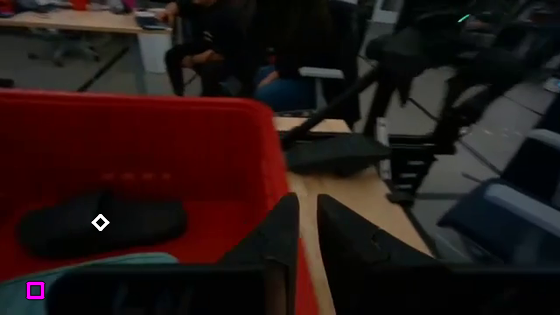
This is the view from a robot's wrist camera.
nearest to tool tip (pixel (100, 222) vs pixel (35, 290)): pixel (35, 290)
